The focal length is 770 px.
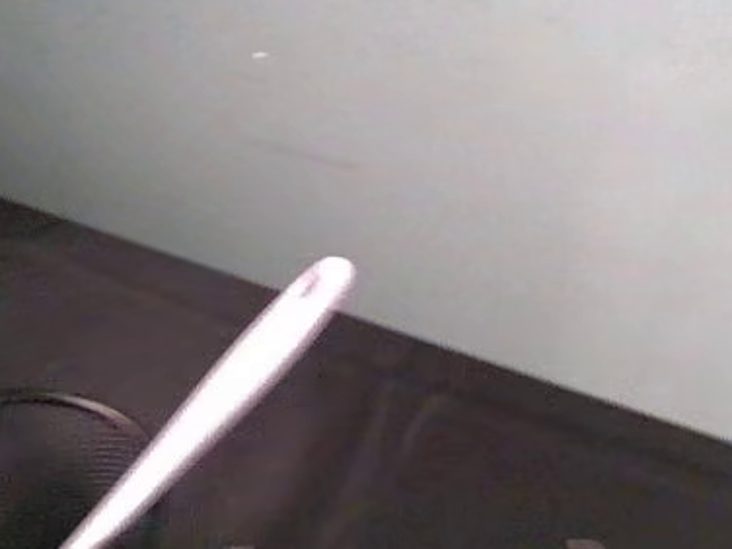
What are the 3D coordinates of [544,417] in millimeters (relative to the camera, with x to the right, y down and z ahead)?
(96, 78, 415)

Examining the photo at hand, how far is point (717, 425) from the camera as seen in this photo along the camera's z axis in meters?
0.80

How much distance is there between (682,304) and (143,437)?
0.62 m

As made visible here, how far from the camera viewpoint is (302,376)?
420mm

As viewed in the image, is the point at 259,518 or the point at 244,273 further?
the point at 244,273

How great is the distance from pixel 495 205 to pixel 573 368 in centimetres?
20.5

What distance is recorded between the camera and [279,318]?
0.19 meters

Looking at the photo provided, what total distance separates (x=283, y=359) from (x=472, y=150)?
0.58 meters

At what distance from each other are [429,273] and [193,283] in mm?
381

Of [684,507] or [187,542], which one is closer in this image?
[187,542]

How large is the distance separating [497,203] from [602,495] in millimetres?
412

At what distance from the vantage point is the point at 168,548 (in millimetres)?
330

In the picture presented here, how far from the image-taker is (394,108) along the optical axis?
0.73 metres

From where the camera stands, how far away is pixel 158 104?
828mm

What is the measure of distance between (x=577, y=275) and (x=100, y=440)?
0.59m

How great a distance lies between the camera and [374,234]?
81.1cm

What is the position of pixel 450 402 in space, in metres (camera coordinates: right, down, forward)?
(0.046, 0.070, 0.417)

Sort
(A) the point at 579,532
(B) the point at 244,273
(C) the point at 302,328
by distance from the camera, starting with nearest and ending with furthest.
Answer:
1. (C) the point at 302,328
2. (A) the point at 579,532
3. (B) the point at 244,273

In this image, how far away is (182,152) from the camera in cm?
84.8

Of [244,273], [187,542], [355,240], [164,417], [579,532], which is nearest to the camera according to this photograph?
[187,542]

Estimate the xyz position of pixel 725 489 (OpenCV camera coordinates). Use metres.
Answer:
(0.181, 0.109, 0.385)

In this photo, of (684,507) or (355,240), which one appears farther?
(355,240)

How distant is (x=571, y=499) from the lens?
0.37 m
